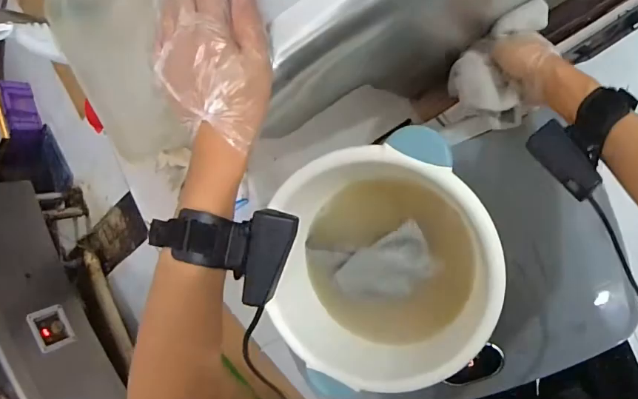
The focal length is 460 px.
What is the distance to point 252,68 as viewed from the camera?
1.016ft

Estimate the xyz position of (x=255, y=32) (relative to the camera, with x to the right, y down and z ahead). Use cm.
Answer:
(-4.8, -11.8, 30.8)

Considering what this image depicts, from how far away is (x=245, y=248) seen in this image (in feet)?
1.071

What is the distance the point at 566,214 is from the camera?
43.4cm

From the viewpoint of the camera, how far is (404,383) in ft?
1.439

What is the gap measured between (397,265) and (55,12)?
2.514 feet

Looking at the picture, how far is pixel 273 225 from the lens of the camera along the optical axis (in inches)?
13.06

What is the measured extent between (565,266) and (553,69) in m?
0.222

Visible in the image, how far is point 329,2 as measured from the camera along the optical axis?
307 millimetres

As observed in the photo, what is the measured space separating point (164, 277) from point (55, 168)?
1999 millimetres

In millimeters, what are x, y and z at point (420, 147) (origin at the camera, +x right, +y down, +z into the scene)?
(93, -48, 410)

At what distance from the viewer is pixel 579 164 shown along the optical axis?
0.333 m

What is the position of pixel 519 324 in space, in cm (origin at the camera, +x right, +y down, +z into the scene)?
(22.5, 14.8, 47.3)

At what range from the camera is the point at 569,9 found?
1.604ft

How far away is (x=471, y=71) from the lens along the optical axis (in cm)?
42.9
